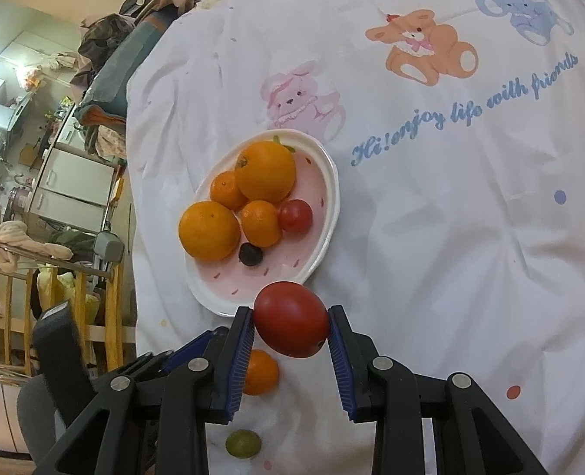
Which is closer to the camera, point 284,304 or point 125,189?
point 284,304

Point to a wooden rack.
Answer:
(1,305)

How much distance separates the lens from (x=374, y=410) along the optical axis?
0.202ft

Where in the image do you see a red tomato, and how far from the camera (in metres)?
(291, 320), 0.110 metres

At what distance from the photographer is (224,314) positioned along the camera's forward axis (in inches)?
9.03

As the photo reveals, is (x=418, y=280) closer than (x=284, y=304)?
No

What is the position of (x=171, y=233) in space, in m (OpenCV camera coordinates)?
(-0.164, -0.006, 0.337)

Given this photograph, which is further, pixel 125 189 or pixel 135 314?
pixel 125 189

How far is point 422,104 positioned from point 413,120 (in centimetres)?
2.0

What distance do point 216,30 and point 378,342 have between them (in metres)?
0.680

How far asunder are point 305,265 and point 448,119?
17.0cm

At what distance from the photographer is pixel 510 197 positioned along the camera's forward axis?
0.144 metres

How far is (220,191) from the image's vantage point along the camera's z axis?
28.1 cm

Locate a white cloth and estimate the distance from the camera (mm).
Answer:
(453, 240), 154 mm

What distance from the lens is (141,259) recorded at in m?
0.358

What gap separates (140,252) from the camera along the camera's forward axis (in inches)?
14.28

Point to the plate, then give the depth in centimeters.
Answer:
(327, 235), 19.9 centimeters

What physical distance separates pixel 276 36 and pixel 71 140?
2.656 m

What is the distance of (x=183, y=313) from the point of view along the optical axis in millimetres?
288

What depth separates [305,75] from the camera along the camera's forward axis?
0.282 meters

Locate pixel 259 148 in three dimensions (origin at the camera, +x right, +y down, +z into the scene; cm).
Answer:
(-3.1, -8.2, 23.7)
